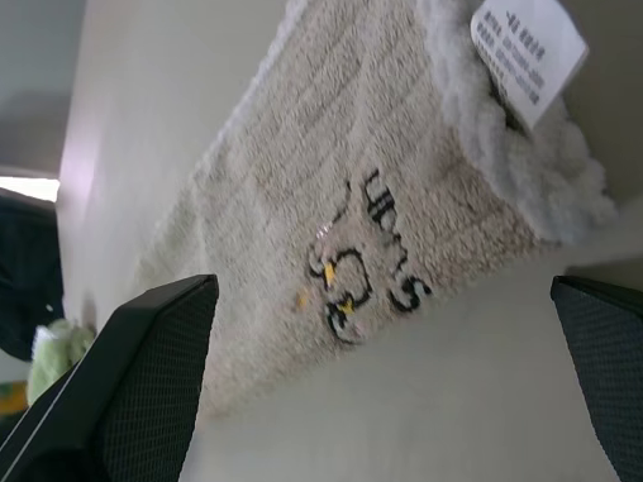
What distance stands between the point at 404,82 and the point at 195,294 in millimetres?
61

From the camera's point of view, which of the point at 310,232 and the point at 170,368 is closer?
the point at 170,368

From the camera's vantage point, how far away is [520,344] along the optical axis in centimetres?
9.5

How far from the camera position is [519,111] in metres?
0.079

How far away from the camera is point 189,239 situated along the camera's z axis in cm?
23.9

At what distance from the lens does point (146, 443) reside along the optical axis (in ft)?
0.218

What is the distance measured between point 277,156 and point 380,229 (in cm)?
6.6

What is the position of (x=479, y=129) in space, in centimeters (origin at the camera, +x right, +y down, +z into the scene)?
(2.6, -1.8, 8.1)

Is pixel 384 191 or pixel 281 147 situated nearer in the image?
pixel 384 191

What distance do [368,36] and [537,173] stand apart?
0.062m

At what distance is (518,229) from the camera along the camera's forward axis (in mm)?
86

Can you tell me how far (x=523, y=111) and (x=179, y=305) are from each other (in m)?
0.063

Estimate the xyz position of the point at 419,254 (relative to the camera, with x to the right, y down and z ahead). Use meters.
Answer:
(0.020, 0.003, 0.102)

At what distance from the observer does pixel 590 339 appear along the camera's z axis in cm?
8.3

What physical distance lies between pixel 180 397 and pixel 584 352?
6.8cm

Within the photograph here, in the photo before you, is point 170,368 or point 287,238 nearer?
point 170,368

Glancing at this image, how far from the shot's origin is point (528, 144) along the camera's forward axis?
0.079m

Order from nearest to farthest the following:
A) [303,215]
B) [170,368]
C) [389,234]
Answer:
[170,368] → [389,234] → [303,215]

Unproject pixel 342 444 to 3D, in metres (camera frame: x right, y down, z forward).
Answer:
(0.006, 0.062, 0.151)

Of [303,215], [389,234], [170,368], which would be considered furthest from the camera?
[303,215]

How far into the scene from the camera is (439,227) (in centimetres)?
9.7

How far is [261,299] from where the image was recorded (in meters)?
0.176
